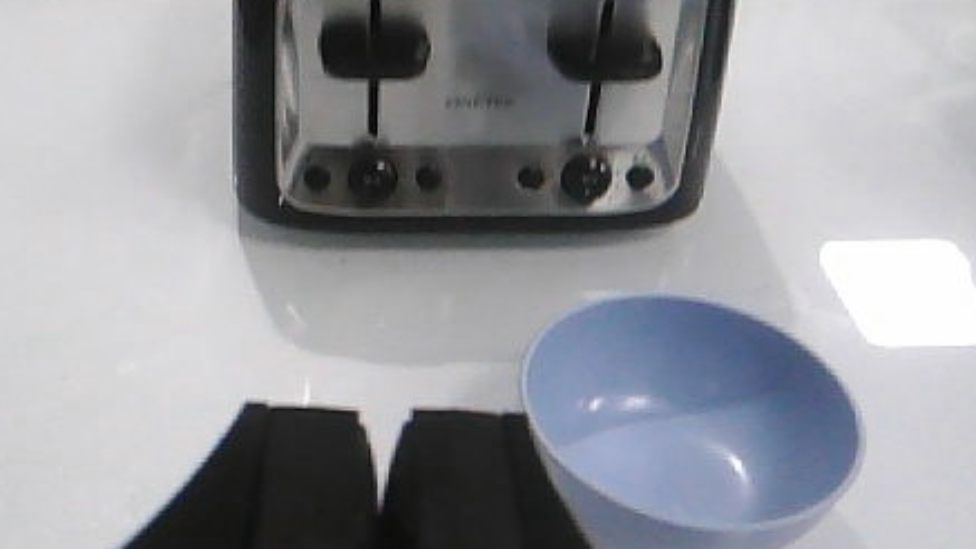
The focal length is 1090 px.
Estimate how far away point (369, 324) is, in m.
0.56
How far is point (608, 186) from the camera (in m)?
0.59
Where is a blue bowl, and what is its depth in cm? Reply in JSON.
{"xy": [684, 411], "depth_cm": 50.0}
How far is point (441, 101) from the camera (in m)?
0.57
